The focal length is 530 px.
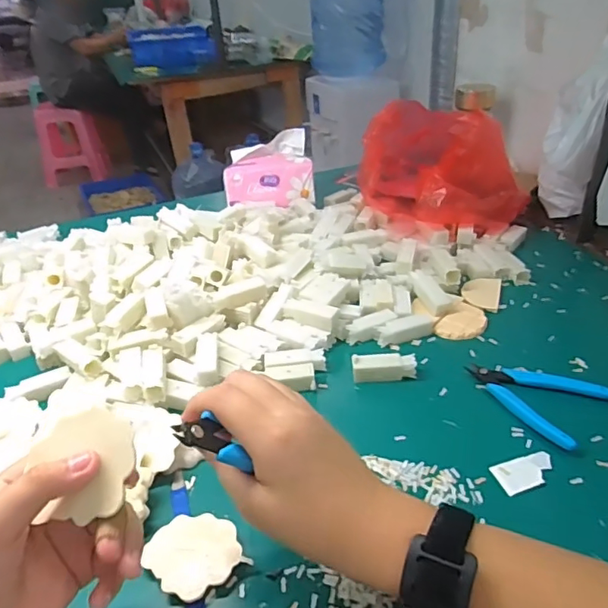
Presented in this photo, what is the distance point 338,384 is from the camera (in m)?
0.516

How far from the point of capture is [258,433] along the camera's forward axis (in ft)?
0.975

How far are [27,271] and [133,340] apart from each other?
0.900 ft

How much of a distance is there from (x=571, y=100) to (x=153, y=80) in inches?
78.12

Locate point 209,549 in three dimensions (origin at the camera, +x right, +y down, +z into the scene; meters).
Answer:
(-0.065, 0.168, 0.361)

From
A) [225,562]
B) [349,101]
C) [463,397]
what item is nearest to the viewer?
[225,562]

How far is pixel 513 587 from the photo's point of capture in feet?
0.904

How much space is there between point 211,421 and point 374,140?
21.78 inches

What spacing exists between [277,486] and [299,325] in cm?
28.8

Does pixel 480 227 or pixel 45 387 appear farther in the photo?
pixel 480 227

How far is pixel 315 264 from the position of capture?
0.631 m

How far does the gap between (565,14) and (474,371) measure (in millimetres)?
599

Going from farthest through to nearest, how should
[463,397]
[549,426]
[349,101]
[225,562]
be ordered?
[349,101] > [463,397] > [549,426] > [225,562]

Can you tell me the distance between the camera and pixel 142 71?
228.2 cm

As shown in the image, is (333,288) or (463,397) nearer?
(463,397)

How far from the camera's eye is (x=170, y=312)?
0.545 meters

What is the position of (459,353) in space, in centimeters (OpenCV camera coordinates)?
(15.8, 5.1, 53.7)

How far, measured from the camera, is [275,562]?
36.1 cm

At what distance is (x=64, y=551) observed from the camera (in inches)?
11.92

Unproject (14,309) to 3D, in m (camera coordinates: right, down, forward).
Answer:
(-0.343, 0.007, 0.623)

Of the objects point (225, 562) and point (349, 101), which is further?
point (349, 101)

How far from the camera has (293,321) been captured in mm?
579

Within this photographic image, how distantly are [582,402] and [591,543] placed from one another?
0.458ft
